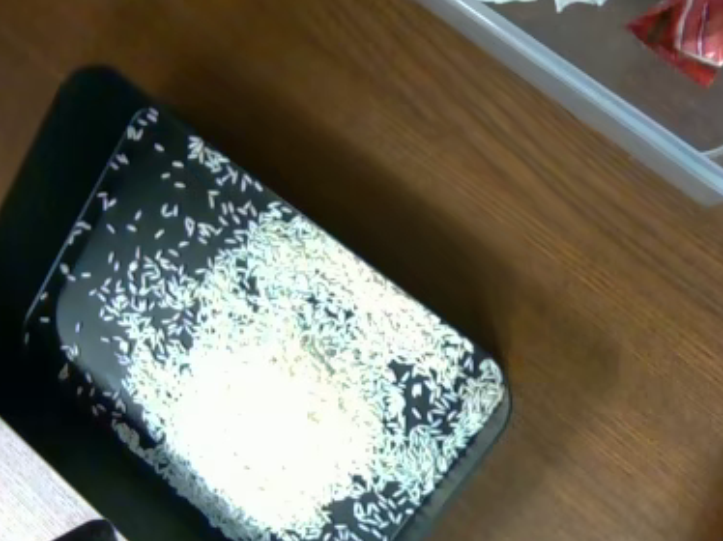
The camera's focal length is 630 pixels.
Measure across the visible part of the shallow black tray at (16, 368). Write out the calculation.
Physical span ≈ 18.2 cm
Edges: (95, 507), (309, 221)
Span in pixels = √((309 − 95)² + (507 − 221)²) = 357 px
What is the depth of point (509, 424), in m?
0.300
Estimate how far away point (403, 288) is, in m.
0.302
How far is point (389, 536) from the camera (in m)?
0.315
